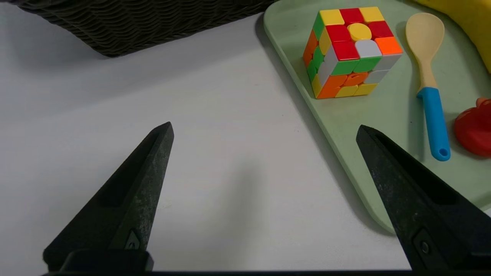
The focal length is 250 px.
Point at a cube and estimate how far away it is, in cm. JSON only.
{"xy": [353, 50], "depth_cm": 19.2}
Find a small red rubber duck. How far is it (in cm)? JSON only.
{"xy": [473, 121], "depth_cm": 20.9}
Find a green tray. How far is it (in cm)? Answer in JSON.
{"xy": [388, 110], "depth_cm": 23.7}
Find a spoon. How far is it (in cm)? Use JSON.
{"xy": [425, 28], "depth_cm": 27.0}
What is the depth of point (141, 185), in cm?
8.3
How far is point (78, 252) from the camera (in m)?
0.059
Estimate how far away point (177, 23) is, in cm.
24.6
